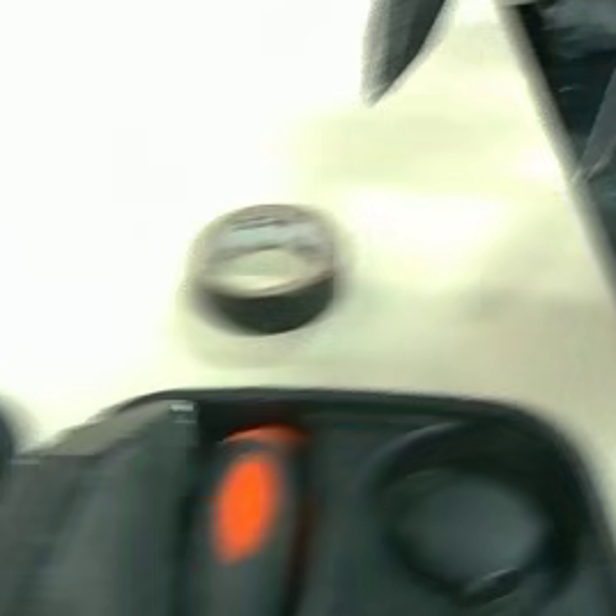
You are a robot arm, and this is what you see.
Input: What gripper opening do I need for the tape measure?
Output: Approximately 0.049 m
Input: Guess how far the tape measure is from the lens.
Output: Approximately 0.311 m
